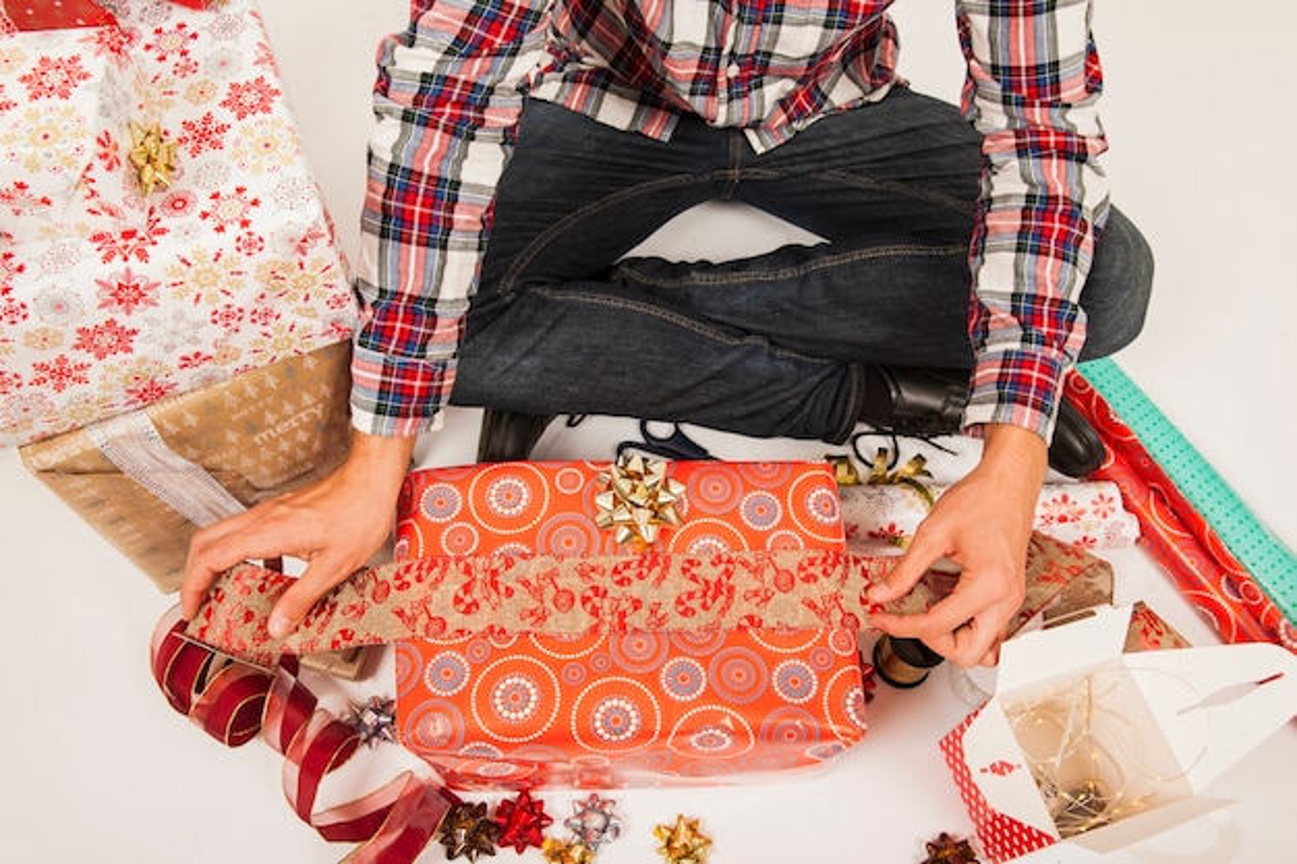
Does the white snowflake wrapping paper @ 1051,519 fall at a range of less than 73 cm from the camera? No.
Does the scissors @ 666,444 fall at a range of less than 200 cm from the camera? Yes.
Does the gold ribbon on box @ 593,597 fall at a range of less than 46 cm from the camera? No.
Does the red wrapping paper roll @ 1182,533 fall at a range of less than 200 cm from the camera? Yes.
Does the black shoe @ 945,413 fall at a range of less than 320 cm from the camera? Yes.
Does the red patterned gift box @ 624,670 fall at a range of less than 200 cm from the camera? Yes.
